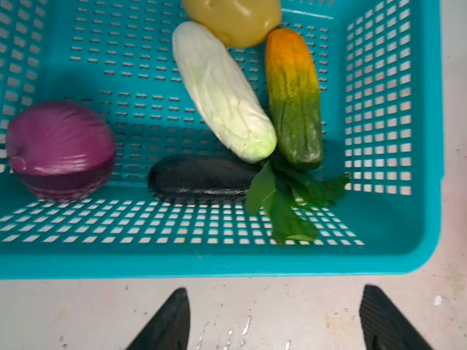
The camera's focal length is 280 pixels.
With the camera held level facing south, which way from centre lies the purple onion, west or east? east
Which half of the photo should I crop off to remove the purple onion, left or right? left
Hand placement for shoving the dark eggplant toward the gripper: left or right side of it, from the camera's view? left
